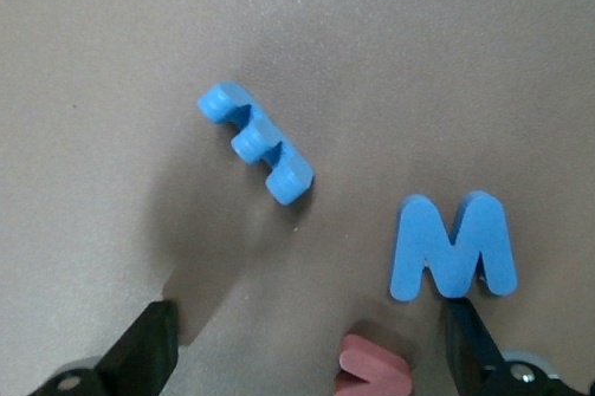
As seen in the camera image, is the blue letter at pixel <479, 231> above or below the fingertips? above
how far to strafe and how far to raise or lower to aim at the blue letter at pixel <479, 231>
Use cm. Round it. right 5cm and up 4cm
